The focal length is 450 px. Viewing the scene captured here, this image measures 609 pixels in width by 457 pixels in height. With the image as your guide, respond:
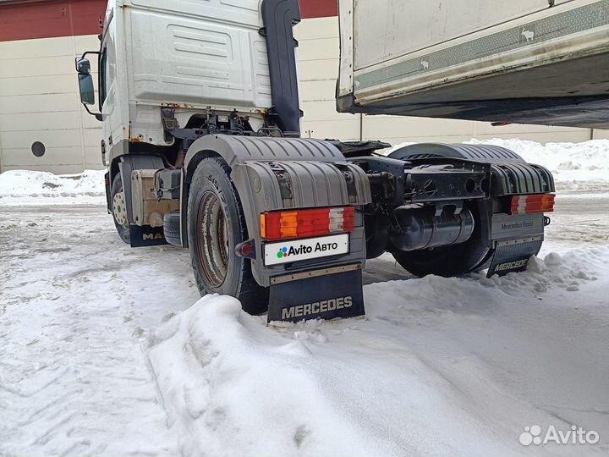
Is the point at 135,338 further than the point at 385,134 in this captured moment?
No

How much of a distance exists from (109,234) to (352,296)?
513cm

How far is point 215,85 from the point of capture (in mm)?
4867

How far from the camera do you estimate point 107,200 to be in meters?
6.42

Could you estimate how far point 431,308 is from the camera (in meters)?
3.10

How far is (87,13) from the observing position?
14.9m

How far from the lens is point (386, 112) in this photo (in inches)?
117

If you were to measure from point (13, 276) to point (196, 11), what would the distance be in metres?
3.24

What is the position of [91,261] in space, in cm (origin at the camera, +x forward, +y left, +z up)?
(484, 228, -36)

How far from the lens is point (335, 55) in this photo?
14.7 metres

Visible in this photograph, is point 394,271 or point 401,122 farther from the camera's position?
point 401,122

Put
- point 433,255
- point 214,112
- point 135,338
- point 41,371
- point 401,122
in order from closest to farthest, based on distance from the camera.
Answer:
1. point 41,371
2. point 135,338
3. point 433,255
4. point 214,112
5. point 401,122

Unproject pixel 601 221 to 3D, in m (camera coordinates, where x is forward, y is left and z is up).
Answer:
(6.95, -4.57, 0.11)

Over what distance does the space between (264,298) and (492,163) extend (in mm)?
2037

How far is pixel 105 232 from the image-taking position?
700cm

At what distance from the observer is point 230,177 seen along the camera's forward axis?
2.79 m

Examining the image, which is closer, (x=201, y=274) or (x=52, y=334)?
(x=52, y=334)

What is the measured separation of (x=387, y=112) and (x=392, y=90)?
0.67 meters

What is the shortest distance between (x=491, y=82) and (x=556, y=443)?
1495 millimetres

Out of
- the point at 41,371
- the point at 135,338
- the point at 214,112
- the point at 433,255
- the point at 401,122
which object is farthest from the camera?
the point at 401,122

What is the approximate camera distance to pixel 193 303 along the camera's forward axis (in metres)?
3.35

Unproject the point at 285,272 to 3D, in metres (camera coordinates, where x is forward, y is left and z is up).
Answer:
(2.48, 0.10, -0.24)

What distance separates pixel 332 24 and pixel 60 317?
13.6 metres
